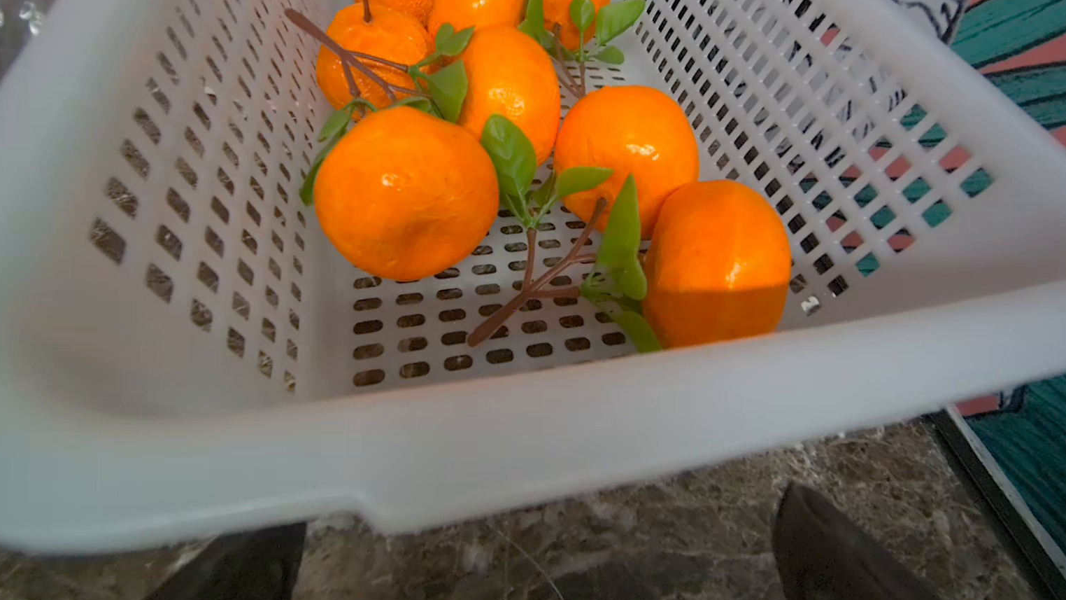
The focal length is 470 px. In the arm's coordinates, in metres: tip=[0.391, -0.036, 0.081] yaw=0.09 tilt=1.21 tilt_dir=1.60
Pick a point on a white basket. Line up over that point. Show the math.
White basket: at (90, 270)
Spot straight below the gripper: (541, 508)
Gap right in the picture ≈ -0.084 m
Gap up in the picture ≈ 0.024 m
Picture right, in the arm's axes = (cos(yaw), sin(yaw)) = (cos(0.09), sin(0.09)) = (0.996, 0.090)
Picture up, in the arm's axes = (-sin(yaw), cos(yaw)) = (-0.090, 0.996)
Move = gap right × picture right + gap up × picture up = -0.084 × (0.996, 0.090) + 0.024 × (-0.090, 0.996) = (-0.086, 0.016) m
Target = tip + move = (0.391, -0.036) + (-0.086, 0.016) = (0.305, -0.020) m
Distance to move = √((-0.086)² + 0.016²) = 0.087 m
Lined up before moving (within 0.02 m)? 0.087 ≥ 0.02, so no
